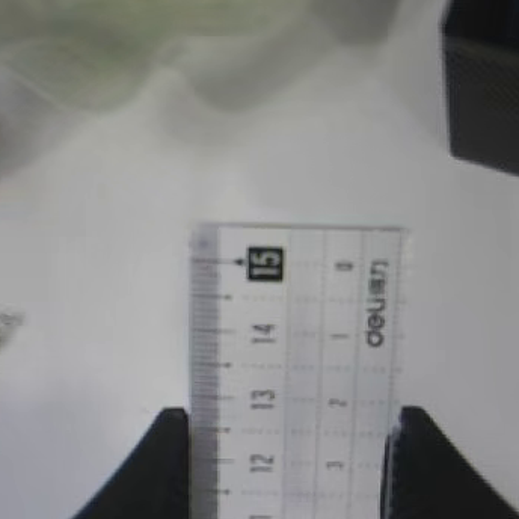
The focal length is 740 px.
> distance from camera to the ruler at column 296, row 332 (cm)? Roughly is fine.
approximately 12 cm
